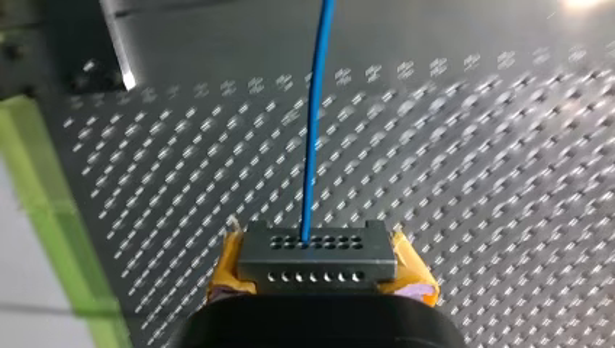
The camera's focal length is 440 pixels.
For the spot at pixel (61, 132) and the spot at pixel (21, 273), whose distance to the camera is larger?
a) the spot at pixel (61, 132)
b) the spot at pixel (21, 273)
b
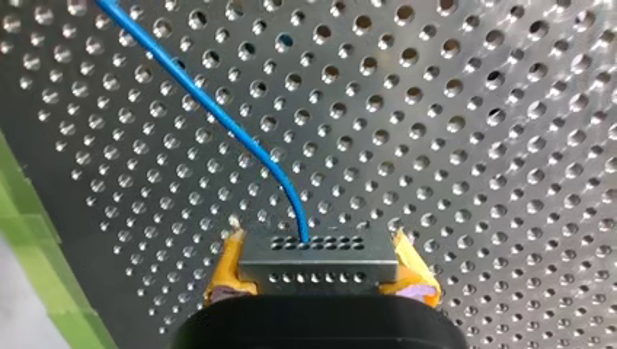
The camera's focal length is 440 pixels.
For the spot at pixel (271, 204) and the spot at pixel (277, 231), whose distance to the camera is larger?
a) the spot at pixel (271, 204)
b) the spot at pixel (277, 231)
a
